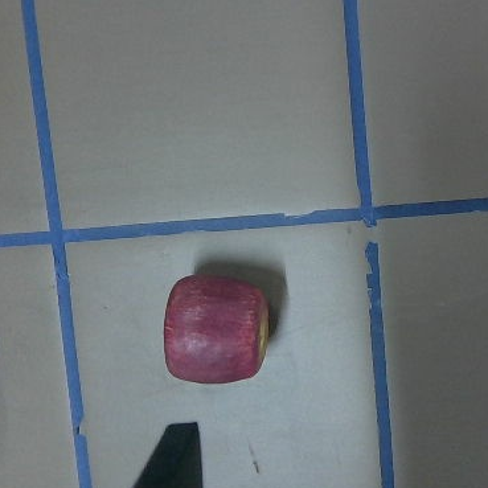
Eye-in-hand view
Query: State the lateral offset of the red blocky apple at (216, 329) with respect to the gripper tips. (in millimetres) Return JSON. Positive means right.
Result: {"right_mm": -94}
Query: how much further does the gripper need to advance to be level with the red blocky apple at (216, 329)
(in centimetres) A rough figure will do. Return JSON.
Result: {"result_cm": 24}
